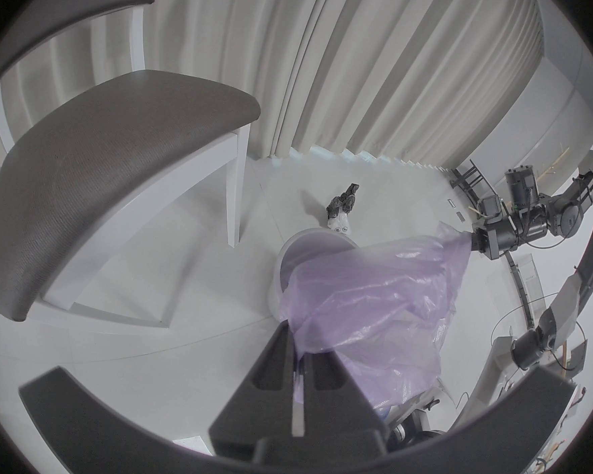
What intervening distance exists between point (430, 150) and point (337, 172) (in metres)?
1.315

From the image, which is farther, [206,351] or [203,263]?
[203,263]

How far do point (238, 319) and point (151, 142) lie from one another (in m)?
0.469

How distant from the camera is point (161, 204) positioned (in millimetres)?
171

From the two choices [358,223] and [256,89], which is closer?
[256,89]

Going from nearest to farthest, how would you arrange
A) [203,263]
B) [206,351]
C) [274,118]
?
[206,351] < [203,263] < [274,118]

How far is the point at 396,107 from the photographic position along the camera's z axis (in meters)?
0.814

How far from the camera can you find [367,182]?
1.003 metres

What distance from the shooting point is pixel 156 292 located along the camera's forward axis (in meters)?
0.404

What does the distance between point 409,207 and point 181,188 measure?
1255 millimetres

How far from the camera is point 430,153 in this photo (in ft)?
4.698

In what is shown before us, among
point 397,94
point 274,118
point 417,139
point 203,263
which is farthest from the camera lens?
point 417,139

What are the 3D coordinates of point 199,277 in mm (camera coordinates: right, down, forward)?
(-289, 122, 471)

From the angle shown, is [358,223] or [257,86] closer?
[257,86]

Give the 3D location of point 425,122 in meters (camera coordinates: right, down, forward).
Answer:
(1.040, -0.909, 1.028)

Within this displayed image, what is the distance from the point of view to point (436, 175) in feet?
5.558

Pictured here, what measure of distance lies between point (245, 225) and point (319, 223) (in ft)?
0.985

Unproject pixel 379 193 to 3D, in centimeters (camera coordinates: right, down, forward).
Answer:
(51.4, -26.7, 99.3)

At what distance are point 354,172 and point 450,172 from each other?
2449mm

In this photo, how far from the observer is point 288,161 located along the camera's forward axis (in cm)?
86.2

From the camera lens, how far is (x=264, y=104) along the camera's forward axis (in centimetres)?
56.5

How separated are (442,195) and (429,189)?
297 mm

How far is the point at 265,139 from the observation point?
686 millimetres
